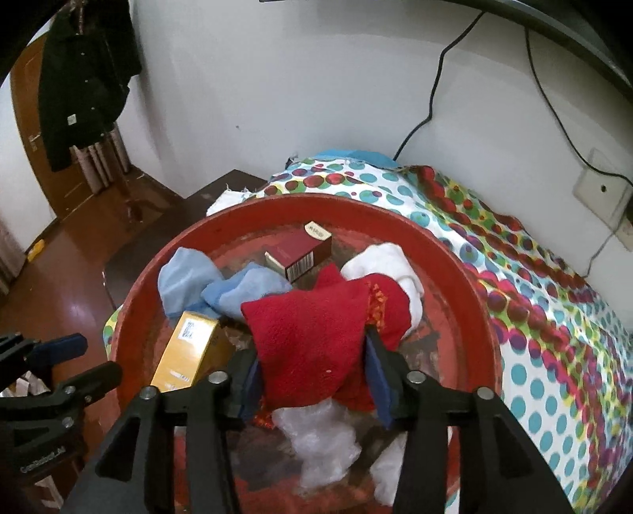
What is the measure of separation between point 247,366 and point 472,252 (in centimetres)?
28.2

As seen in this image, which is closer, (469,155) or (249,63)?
(469,155)

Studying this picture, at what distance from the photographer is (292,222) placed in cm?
28.8

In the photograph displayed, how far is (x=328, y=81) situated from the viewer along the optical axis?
0.346 meters

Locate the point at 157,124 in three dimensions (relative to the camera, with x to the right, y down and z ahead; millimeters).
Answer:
(-813, -736, 890)

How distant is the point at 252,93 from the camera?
468 mm

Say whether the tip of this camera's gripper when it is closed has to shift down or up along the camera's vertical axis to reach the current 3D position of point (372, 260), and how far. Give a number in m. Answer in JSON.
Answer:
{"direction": "up", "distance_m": 0.043}

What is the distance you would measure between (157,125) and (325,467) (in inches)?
55.71

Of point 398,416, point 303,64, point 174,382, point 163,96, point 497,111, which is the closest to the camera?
point 398,416

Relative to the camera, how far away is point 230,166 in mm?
727

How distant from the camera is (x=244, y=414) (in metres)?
0.066

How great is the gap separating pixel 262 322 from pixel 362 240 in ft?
0.655

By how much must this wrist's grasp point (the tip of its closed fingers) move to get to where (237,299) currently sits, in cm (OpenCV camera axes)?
(-6.0, -1.3, 4.7)

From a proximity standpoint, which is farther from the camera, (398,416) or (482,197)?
(482,197)

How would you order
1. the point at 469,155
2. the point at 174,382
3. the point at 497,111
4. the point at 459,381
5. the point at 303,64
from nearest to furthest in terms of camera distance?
the point at 174,382, the point at 459,381, the point at 497,111, the point at 469,155, the point at 303,64

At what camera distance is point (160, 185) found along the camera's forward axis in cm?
139.6

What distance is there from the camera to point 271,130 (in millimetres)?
517

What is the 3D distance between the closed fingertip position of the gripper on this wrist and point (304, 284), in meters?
0.110

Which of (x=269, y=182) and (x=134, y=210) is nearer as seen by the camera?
(x=269, y=182)

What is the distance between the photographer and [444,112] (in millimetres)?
269

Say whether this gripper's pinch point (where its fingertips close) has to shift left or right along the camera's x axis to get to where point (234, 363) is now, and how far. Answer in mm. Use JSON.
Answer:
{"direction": "left", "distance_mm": 33}

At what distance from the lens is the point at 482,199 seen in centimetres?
31.1

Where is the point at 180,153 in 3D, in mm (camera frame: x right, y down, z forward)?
(-624, -533, 912)

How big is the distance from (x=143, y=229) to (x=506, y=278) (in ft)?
2.465

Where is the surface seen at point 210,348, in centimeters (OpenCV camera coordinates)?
(-7.0, 5.4, 14.5)

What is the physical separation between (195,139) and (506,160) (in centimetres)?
97.1

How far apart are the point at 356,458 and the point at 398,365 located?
94mm
